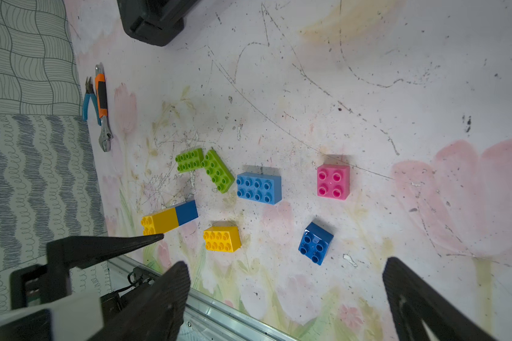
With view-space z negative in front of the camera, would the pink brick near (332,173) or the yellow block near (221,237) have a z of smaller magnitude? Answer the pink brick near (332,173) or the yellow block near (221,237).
the pink brick
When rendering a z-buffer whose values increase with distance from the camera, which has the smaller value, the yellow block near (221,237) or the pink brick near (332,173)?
the pink brick
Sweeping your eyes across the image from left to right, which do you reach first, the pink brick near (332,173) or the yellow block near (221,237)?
the yellow block
